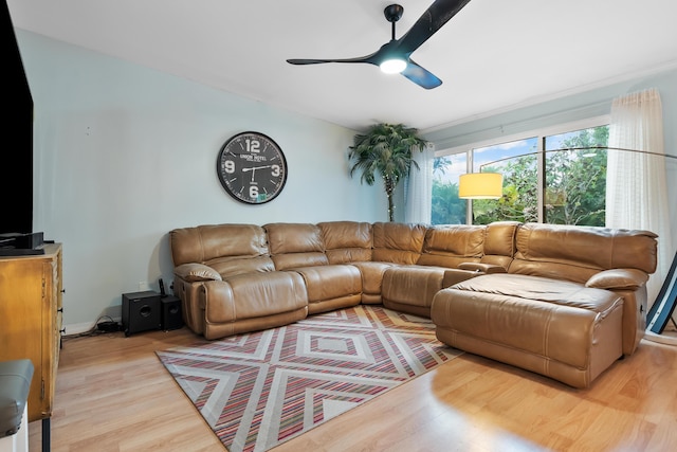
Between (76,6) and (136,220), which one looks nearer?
(76,6)

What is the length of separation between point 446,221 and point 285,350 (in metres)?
3.42

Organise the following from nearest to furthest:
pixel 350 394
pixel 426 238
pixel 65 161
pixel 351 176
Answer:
pixel 350 394
pixel 65 161
pixel 426 238
pixel 351 176

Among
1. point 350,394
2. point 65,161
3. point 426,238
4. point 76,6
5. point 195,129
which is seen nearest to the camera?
point 350,394

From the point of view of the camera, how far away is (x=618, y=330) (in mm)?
2268

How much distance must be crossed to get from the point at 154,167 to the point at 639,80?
4.84 metres

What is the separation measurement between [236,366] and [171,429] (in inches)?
26.7

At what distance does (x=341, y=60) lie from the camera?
2.32m

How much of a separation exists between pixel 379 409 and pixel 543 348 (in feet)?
3.55

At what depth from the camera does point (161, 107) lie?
11.0 feet

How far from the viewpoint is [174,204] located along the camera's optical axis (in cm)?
344

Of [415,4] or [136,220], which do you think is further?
[136,220]

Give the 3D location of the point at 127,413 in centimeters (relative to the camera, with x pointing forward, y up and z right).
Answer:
(175, -98, -111)

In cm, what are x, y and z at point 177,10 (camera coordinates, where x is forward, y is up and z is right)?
(234, 152, -114)

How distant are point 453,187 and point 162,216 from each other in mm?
3904

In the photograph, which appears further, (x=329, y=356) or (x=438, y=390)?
(x=329, y=356)

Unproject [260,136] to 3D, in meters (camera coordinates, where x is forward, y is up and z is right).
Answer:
(4.05, 1.09, -0.95)

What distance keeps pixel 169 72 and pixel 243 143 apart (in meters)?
0.99

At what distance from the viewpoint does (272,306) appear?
2975 millimetres

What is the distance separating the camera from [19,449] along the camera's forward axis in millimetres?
1071

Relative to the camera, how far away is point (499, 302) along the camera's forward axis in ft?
7.39

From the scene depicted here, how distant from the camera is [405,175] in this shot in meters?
5.05

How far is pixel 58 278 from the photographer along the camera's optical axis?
213 cm
